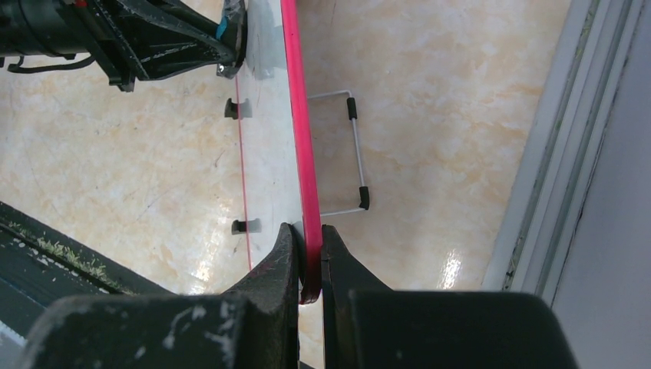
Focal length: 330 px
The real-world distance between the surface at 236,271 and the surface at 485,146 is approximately 331 millimeters.
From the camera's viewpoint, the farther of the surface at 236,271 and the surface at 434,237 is the surface at 236,271.
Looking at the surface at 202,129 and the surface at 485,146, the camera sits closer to the surface at 485,146.
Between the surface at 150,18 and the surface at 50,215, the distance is 451 millimeters.
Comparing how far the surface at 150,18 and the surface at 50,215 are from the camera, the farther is the surface at 50,215.
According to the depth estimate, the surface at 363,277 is 88 millimeters from the camera.
